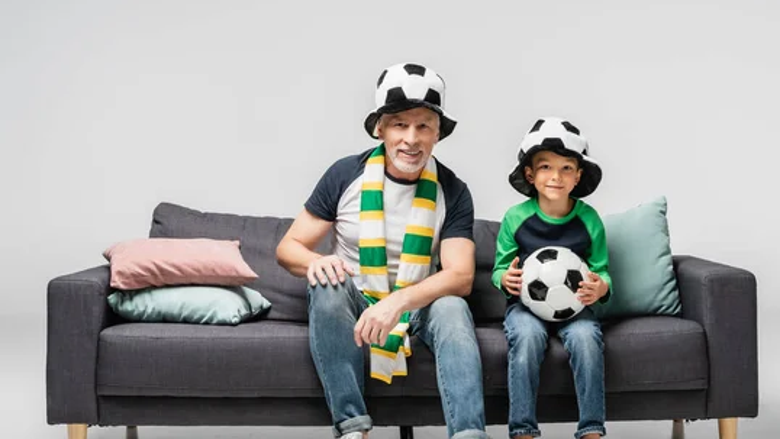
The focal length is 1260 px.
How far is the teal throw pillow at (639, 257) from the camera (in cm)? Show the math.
Edge pixels: (657, 197), (657, 315)
Real size ≈ 38.5 cm
Apparent size = 315 - 197 = 118 px
Depth = focal length · real size / apparent size = 1260 · 38.5 / 118 = 411.1 cm
